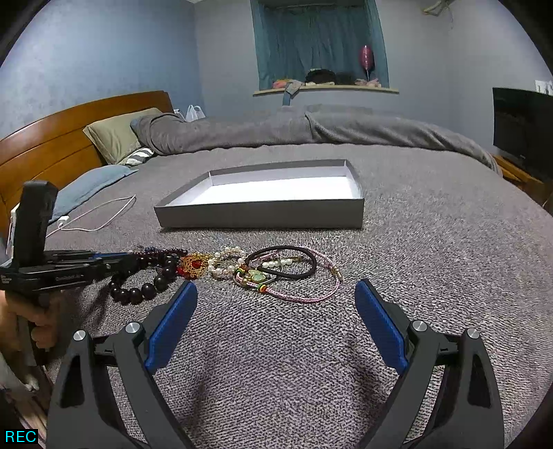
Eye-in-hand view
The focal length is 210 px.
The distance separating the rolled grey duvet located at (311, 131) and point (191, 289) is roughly 31 in.
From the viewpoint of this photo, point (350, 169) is 14 in away.
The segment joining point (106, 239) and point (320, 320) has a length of 15 in.
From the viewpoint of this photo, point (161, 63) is 56 in away.
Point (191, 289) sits 4 in from the camera.
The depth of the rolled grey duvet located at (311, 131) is 30 in.
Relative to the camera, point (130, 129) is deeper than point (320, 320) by 36 in.
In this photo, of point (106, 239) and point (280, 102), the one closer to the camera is point (106, 239).
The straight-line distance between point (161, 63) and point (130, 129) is 43 in.
